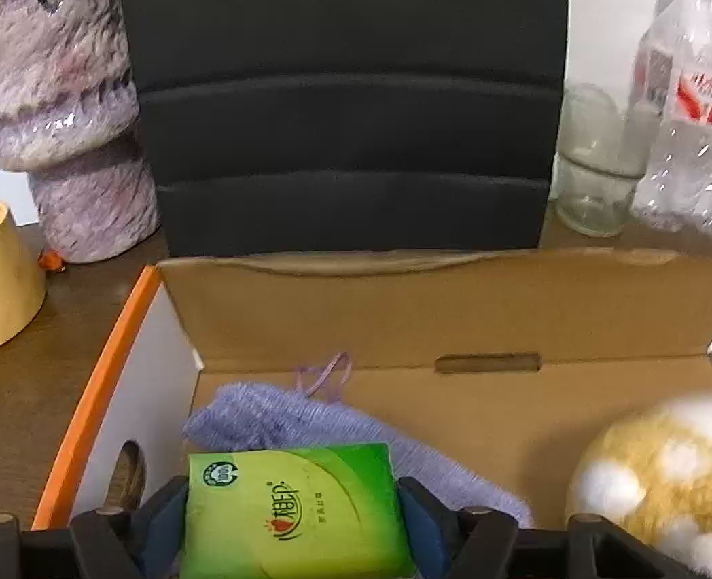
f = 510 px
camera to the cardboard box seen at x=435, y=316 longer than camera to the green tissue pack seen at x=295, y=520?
yep

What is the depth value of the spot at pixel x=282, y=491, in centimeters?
13.4 cm

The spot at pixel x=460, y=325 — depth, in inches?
9.7 in

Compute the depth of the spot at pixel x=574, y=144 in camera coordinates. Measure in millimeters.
371 mm

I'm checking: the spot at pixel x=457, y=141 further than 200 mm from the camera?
yep

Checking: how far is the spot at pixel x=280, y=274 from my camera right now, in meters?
0.228 m

